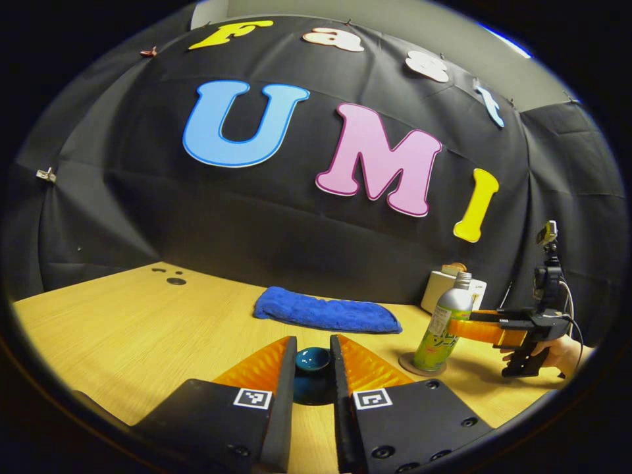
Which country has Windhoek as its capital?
Windhoek is the capital of Namibia.
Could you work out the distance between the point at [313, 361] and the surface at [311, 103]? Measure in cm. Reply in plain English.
Straight-line distance, the point at [313, 361] to the surface at [311, 103]: 66.0 cm.
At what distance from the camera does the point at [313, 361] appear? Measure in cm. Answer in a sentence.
The camera sees the point at [313, 361] at a depth of 11.3 cm.
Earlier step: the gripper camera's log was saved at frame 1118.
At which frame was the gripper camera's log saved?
Frame 1118
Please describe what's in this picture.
Two gripper jaws with orange parts are around a small dark teal cup on a table, while a second hand-held gripper on the right is at a green and silver bottle, and a folded blue cloth lies near the back.
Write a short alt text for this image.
Fisheye view of a gripper's two jaws around a small teal cup, with colourful letters on the wall behind.
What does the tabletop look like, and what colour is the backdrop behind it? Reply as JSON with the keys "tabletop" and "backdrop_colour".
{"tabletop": "light wood", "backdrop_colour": "black"}
